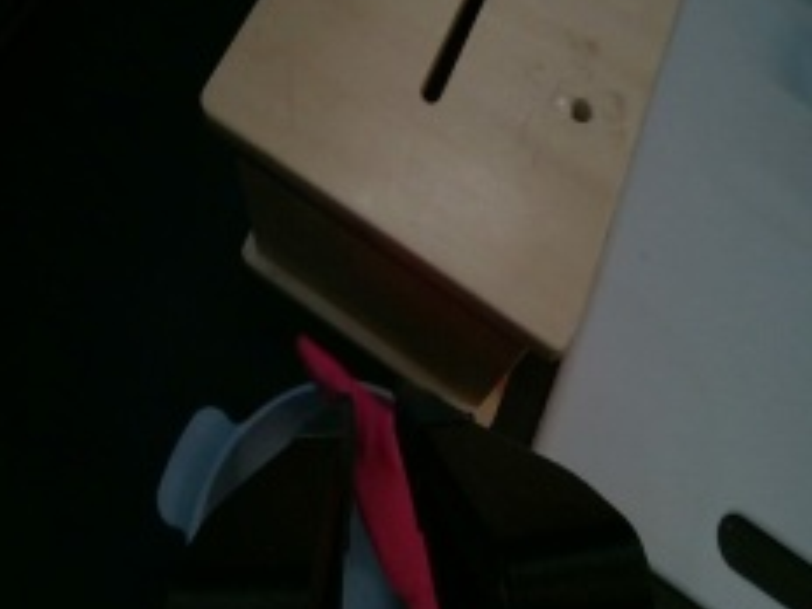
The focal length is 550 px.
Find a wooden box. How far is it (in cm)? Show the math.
Position in the image: (432, 8)
Opposite edges: (258, 4), (611, 212)
Span in pixels = √((611 - 258)² + (212 - 4)²) = 410 px
Physical span ≈ 16.1 cm
Distance from the camera = focal length · physical span / span in pixels = 550 · 16.1 / 410 = 21.6 cm
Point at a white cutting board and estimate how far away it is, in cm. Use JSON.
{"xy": [684, 393], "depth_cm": 30.7}
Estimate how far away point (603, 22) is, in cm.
23.8
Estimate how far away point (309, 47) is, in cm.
23.1
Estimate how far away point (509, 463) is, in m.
0.095
